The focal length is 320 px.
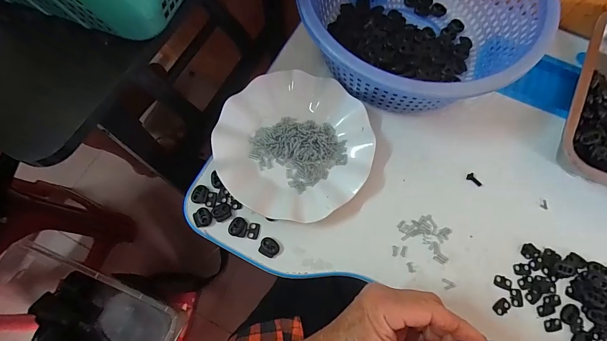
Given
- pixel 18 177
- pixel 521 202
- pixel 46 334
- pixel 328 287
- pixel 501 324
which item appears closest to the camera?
pixel 501 324

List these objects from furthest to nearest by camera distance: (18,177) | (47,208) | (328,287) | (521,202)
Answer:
(18,177) > (47,208) > (328,287) > (521,202)

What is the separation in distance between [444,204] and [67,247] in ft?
4.035

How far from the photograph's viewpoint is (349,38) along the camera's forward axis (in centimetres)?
41.5

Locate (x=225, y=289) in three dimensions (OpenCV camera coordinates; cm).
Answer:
(-23.5, 35.7, 96.1)

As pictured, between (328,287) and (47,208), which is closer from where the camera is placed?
(328,287)

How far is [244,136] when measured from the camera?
386mm

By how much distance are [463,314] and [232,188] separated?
27.7 centimetres

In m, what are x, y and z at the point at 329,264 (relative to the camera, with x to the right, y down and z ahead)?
(0.029, 0.101, 0.345)

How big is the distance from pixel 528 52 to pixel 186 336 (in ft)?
3.202

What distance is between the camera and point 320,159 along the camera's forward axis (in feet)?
1.236

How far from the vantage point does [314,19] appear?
327 millimetres

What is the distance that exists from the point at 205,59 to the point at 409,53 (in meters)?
1.062

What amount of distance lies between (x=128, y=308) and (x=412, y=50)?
66.5 centimetres

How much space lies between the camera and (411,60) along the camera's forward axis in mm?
383

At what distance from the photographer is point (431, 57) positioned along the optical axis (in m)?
0.402

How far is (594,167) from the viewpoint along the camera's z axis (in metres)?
0.344

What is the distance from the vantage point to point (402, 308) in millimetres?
246

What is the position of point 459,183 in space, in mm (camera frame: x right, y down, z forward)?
(185, 16, 379)

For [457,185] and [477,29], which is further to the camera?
[477,29]

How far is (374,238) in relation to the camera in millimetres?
354

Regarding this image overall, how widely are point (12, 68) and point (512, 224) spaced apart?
60.8 centimetres

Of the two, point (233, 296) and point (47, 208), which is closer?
point (47, 208)
